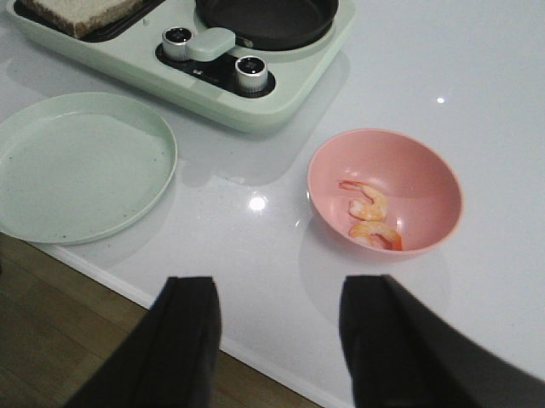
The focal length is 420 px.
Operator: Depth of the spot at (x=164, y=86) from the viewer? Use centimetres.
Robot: 42.9 centimetres
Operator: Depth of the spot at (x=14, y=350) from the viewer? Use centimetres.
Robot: 102.7 centimetres
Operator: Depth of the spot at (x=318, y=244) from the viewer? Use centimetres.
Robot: 39.3 centimetres
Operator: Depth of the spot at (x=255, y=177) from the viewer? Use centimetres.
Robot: 43.2 centimetres
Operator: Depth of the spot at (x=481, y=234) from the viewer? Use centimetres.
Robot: 41.0 centimetres
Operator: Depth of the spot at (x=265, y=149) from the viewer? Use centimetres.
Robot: 45.4 centimetres
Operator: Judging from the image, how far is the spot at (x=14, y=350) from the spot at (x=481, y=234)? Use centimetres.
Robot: 108.8 centimetres
